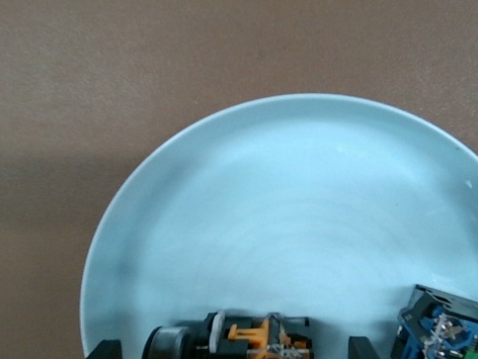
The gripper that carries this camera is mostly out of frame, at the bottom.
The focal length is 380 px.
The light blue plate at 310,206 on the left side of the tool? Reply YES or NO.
NO.
